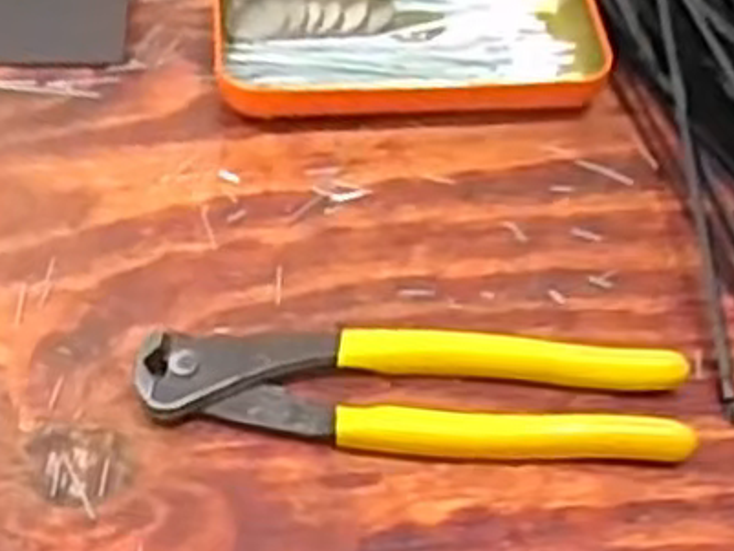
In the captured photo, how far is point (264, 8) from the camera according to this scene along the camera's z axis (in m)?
0.485

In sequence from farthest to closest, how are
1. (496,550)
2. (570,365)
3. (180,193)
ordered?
(180,193) → (570,365) → (496,550)

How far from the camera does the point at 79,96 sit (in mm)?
460

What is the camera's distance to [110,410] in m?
0.373

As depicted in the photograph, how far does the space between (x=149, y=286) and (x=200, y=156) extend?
63 mm

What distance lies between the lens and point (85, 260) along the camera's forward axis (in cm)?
40.9

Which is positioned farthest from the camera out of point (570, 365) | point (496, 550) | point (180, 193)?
point (180, 193)

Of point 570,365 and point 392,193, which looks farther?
point 392,193

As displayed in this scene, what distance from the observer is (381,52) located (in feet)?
1.544

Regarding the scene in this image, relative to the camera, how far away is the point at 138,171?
0.437 metres

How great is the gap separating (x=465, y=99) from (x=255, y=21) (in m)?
0.090

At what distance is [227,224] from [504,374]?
0.109 m

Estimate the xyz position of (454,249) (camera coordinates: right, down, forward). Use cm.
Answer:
(3.0, -0.9, 42.2)

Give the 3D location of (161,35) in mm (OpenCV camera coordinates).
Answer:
(-80, -94, 484)

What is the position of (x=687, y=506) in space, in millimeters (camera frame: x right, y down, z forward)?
(95, 68, 363)

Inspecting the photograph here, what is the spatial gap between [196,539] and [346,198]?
0.461ft

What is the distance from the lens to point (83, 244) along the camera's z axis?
41.3cm

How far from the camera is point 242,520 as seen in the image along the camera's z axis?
352mm

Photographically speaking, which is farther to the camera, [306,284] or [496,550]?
[306,284]

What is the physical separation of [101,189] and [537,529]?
0.192 meters

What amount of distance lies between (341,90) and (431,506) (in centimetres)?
17.2

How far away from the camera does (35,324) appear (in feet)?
1.285
